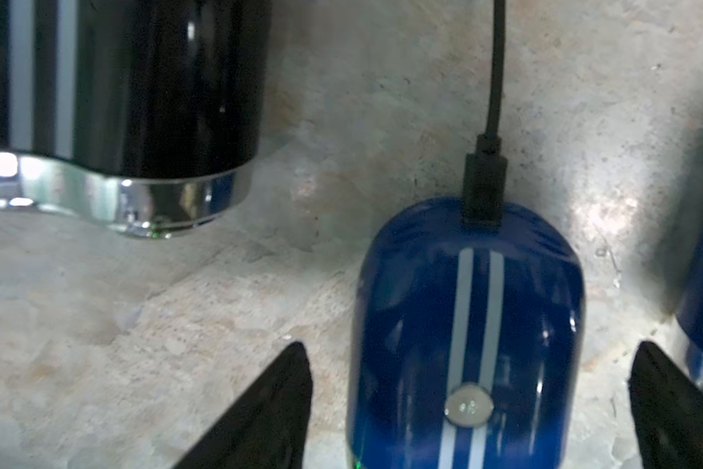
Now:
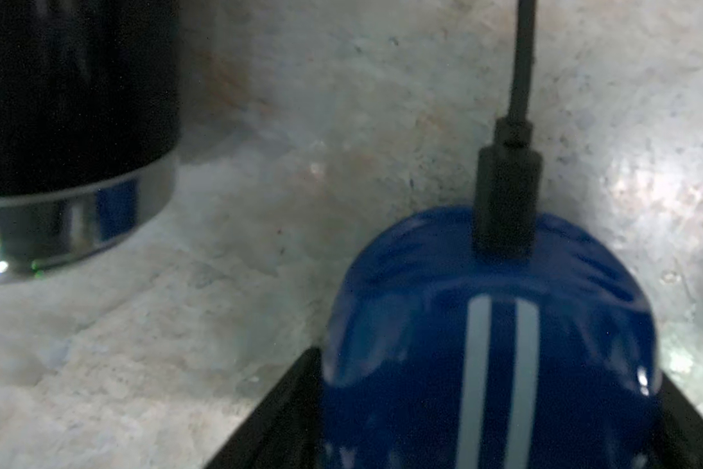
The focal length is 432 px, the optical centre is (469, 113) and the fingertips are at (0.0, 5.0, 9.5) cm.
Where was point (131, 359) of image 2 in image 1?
[190, 321]
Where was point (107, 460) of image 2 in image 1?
[160, 409]
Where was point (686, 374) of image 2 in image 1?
[616, 328]
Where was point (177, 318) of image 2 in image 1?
[231, 287]
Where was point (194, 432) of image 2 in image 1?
[234, 383]
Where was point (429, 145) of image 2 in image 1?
[429, 154]
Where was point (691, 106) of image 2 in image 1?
[611, 128]
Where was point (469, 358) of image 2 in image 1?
[459, 290]
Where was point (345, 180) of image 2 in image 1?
[367, 179]
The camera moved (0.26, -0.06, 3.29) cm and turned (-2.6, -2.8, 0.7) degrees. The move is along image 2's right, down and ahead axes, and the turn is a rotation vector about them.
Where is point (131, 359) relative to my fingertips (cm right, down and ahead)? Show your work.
In image 1: (190, 321)
Lens distortion: small
Corrected for the turn = (190, 321) rotated by (2.6, 2.8, -0.7) degrees = (227, 295)
Disparity in x = 227 - 131 = 96 px
Pixels from centre = 227 - 469 = -242 px
Depth = (focal length * move right - pixels from centre * move ahead) / disparity = (432 * 0.26 - (-242) * 3.29) / 96 = (112.32 - (-796.18)) / 96 = 908.5 / 96 = 9.5 cm
Right of the camera: about -7.4 cm
Down from the camera: about 5.0 cm
Offset = (right, down, depth) - fingertips = (-7.4, 5.0, 9.5) - (0.0, 5.0, 9.5) = (-7.4, 0.0, 0.0) cm
Between the fingers? no
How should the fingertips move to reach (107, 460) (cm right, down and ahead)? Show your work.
In image 1: (160, 409)
Lens distortion: small
Corrected for the turn = (160, 409) rotated by (2.6, 2.8, -0.7) degrees = (202, 376)
Disparity in x = 202 - 107 = 95 px
Pixels from centre = 202 - 469 = -267 px
Depth = (focal length * move right - pixels from centre * move ahead) / disparity = (432 * 0.26 - (-267) * 3.29) / 95 = (112.32 - (-878.43)) / 95 = 990.75 / 95 = 10.4 cm
Right of the camera: about -8.8 cm
Down from the camera: about 7.8 cm
Offset = (right, down, depth) - fingertips = (-8.8, 7.8, 10.4) - (0.0, 5.0, 9.5) = (-8.8, 2.8, 0.9) cm
Between the fingers? no
